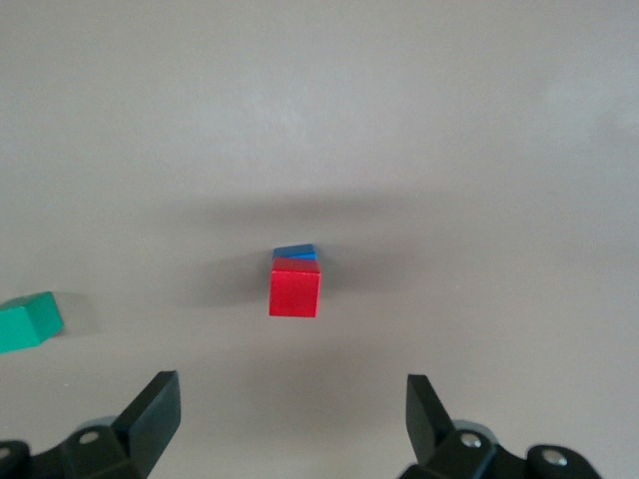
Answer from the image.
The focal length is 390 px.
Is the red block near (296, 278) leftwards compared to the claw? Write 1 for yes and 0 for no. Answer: 1
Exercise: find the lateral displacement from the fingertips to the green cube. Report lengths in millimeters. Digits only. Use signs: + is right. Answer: -309
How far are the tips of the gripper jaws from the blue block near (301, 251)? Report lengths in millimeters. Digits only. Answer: 283
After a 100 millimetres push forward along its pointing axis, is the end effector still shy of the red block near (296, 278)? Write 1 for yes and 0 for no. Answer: 1
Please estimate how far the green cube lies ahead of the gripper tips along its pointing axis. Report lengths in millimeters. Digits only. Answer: 257
